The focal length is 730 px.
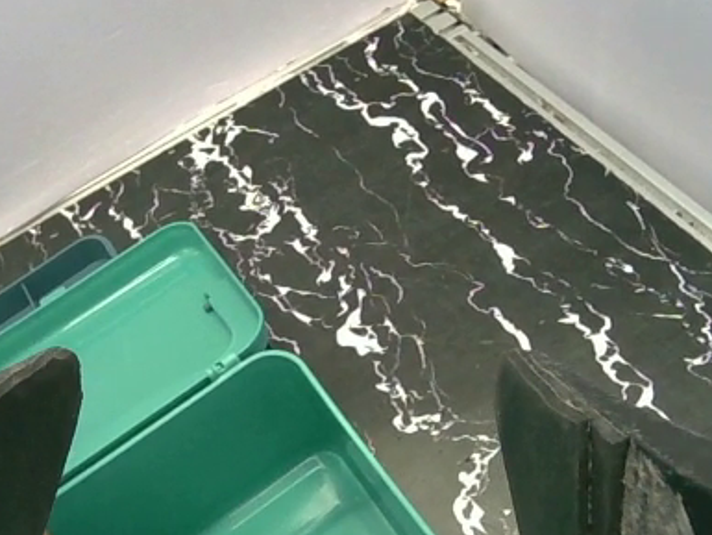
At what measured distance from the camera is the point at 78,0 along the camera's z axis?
595 millimetres

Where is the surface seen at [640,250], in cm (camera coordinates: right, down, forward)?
(20.2, -1.2, 52.5)

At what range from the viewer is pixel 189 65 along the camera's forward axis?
0.685 m

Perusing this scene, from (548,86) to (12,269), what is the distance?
518mm

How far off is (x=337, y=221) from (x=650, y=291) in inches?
9.49

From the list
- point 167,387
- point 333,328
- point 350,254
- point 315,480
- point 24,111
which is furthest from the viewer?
point 24,111

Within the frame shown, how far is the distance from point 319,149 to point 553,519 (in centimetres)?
55.7

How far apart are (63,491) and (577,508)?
0.324 m

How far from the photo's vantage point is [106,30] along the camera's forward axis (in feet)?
2.041

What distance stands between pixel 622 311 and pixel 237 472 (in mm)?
277

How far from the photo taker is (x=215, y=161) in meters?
0.668

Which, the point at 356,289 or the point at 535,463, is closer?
the point at 535,463

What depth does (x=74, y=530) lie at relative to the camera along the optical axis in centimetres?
38.7

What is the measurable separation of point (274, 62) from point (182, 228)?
0.940 ft

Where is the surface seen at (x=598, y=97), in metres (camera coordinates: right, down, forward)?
(0.203, -0.143, 0.621)

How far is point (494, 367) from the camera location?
1.620ft

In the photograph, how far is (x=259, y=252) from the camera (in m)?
0.594

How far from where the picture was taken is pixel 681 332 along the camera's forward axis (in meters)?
0.482

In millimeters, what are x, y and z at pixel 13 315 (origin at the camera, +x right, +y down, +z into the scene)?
(-288, 40, 598)

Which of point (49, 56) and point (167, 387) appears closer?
point (167, 387)

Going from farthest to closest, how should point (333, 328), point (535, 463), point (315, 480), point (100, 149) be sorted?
point (100, 149) > point (333, 328) > point (315, 480) > point (535, 463)

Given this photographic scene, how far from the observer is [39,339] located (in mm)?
492

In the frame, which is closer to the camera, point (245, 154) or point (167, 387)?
point (167, 387)
